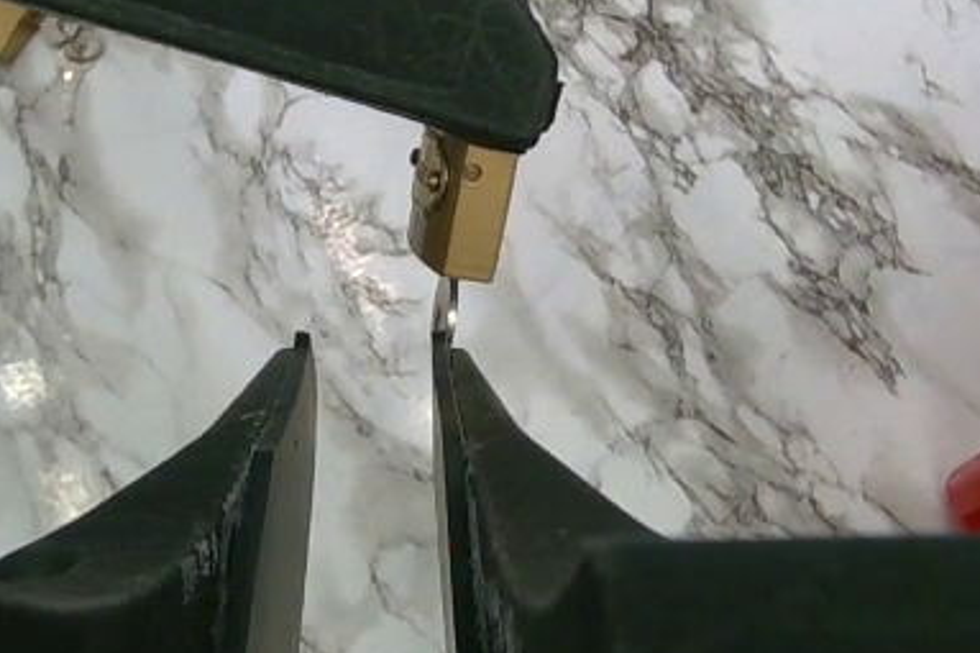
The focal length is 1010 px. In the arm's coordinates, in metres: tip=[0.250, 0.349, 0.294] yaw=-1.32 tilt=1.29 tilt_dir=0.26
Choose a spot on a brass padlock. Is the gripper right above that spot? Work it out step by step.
Brass padlock: pixel (461, 177)
Where the gripper would land: (408, 569)
Gap right in the picture: about 0.012 m
Gap up in the picture: about 0.020 m
Picture right, in the arm's axes = (cos(yaw), sin(yaw)) = (cos(-1.32), sin(-1.32)) = (0.248, -0.969)
Picture up, in the arm's axes = (-sin(yaw), cos(yaw)) = (0.969, 0.248)
Move = gap right * picture right + gap up * picture up = 0.012 * (0.248, -0.969) + 0.020 * (0.969, 0.248) = (0.022, -0.007) m
Goal = tip + move = (0.250, 0.349) + (0.022, -0.007) = (0.272, 0.342) m
Distance to move = sqrt(0.022^2 + (-0.007)^2) = 0.023 m
Lined up (within 0.02 m)? 0.023 >= 0.02, so no
